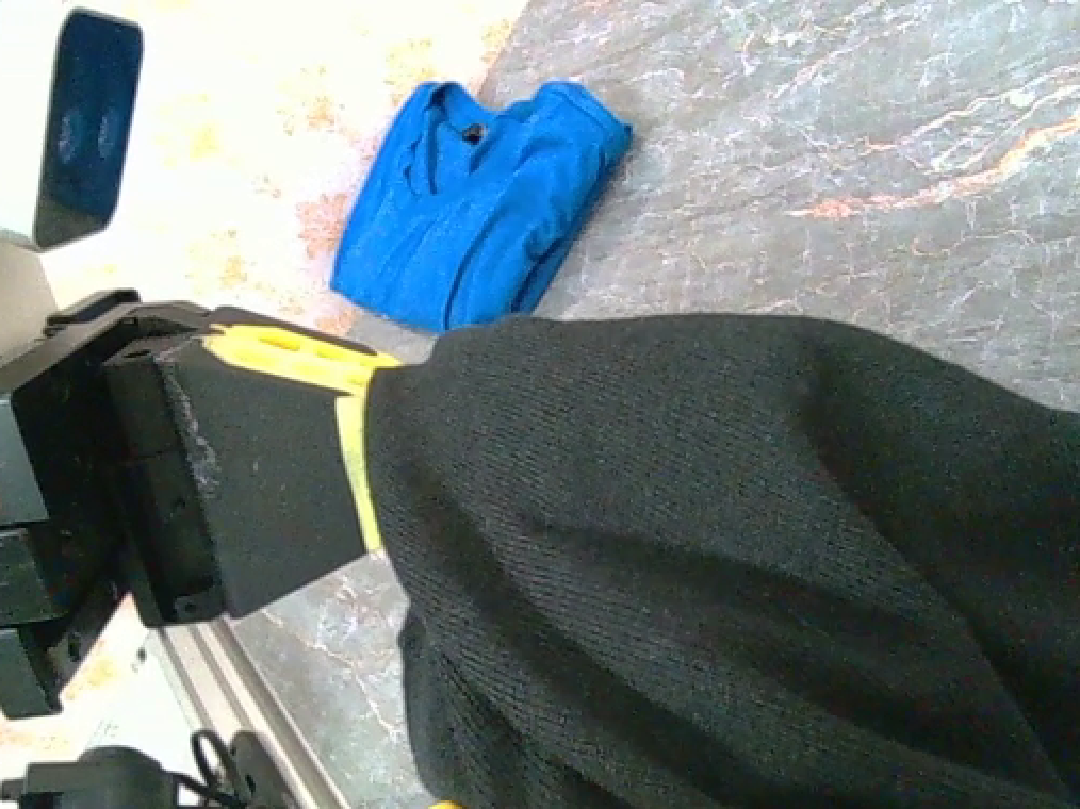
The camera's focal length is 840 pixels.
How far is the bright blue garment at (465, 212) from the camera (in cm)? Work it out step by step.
Real span ≈ 16.7 cm
Edges: (403, 322), (531, 98)
Span in pixels = √((531 − 403)² + (322 − 98)²) = 258 px
Depth = focal length × real span ÷ span in pixels = 840 × 16.7 ÷ 258 = 54.4 cm
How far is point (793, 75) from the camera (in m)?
0.43
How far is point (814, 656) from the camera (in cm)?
7.5
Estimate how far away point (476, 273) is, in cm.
50.6
